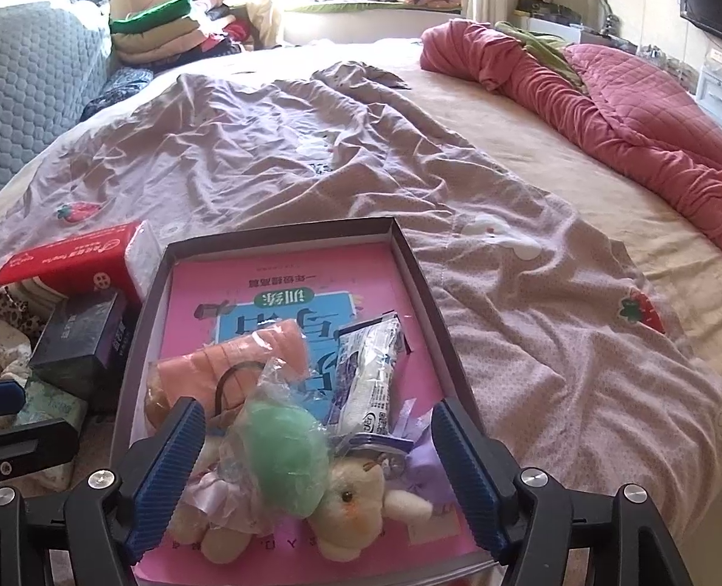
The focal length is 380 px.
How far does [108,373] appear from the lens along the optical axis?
213 millimetres

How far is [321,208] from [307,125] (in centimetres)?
32.9

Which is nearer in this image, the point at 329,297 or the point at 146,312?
the point at 146,312

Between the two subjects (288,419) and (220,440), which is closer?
(288,419)

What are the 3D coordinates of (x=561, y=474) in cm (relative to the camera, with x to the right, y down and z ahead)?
(13.8, 11.9, 20.5)

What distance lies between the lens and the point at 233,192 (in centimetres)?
46.6

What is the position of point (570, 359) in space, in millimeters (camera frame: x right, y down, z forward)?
(168, 51, 262)

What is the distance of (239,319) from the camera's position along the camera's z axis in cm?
29.8

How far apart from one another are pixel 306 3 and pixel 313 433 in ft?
10.203

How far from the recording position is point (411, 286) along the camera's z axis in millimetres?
317

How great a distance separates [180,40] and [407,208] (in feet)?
5.669

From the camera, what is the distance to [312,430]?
16.6 cm

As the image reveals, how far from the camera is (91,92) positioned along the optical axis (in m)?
1.054

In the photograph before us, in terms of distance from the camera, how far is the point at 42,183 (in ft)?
1.631

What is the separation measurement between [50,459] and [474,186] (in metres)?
0.487

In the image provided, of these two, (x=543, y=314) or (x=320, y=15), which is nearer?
(x=543, y=314)

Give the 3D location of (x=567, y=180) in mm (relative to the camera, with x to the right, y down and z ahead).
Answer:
(333, -180, 516)

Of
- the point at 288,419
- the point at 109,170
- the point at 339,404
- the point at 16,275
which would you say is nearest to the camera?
the point at 288,419

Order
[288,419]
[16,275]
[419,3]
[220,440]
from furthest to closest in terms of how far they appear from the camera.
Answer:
[419,3]
[16,275]
[220,440]
[288,419]

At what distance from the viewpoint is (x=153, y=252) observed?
0.986 feet

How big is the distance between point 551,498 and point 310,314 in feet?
0.824

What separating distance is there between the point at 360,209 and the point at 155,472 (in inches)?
14.14

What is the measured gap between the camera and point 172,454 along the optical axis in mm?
85
